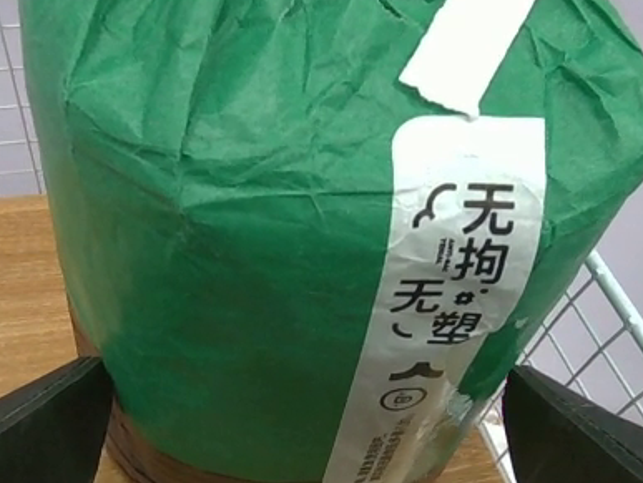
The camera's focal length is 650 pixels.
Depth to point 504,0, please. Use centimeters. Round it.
Around 9 centimeters.

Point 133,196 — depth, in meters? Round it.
That's 0.08 meters.

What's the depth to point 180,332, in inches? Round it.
The camera is 4 inches from point 180,332.

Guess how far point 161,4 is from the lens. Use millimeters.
Looks like 84 millimeters.

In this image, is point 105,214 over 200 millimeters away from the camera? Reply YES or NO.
NO

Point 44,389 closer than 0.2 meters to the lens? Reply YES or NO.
YES

